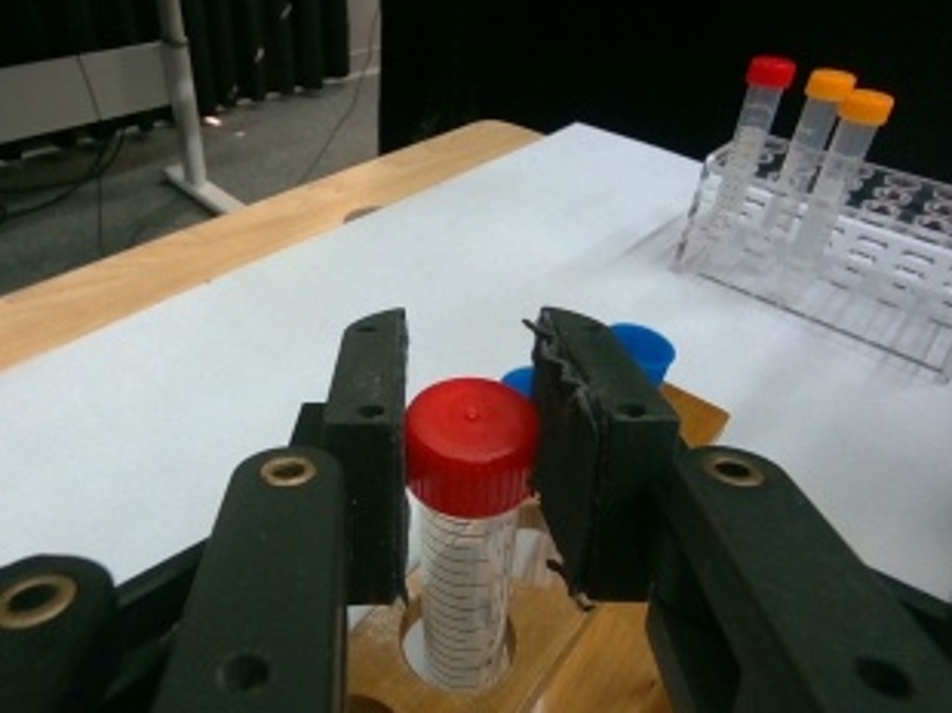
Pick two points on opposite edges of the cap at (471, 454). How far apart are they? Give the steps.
True size ≈ 1.9 cm
Opposite edges: (471, 379), (471, 517)
Size in the image = 517 - 379 = 138 px
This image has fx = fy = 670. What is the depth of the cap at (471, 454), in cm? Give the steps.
Depth = focal length · true size / size in the image = 670 · 1.9 / 138 = 9.2 cm
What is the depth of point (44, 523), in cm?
24.9
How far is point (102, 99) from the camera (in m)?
1.58
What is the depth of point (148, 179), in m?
1.89
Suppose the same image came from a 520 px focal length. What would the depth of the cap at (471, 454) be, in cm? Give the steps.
Depth = focal length · true size / size in the image = 520 · 1.9 / 138 = 7.2 cm
